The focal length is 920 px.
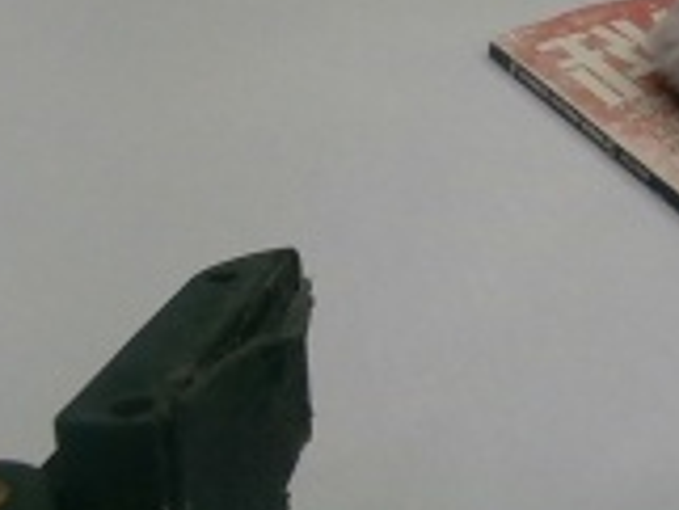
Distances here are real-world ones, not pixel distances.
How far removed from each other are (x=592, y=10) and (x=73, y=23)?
17.4cm

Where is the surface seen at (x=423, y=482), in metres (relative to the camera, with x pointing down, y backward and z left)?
(0.045, -0.180, -0.017)

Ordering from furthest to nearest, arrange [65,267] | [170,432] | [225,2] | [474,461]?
[225,2]
[65,267]
[474,461]
[170,432]

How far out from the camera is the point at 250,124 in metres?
0.275

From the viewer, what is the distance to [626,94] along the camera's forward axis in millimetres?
273

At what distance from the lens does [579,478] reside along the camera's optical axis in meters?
0.177

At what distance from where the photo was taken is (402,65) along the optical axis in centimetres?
29.8

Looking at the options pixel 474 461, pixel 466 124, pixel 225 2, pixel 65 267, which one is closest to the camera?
pixel 474 461

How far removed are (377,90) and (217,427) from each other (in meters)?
0.220

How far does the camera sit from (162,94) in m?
0.288

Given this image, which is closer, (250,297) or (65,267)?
(250,297)

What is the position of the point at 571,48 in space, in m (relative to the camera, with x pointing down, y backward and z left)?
(-0.068, -0.293, -0.076)

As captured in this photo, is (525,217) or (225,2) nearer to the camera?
(525,217)

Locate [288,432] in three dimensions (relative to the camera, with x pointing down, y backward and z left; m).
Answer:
(0.018, -0.093, 0.005)

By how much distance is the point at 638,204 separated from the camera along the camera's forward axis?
0.241 meters

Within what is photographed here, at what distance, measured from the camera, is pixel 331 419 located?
0.193 meters

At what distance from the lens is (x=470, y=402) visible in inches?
7.63

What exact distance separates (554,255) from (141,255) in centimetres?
10.1

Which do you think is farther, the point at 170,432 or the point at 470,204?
the point at 470,204

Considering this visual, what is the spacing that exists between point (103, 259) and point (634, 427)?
0.131m

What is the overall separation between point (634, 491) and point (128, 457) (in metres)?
0.130

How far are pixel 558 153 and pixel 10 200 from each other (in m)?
0.146

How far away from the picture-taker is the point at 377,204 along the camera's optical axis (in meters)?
0.245
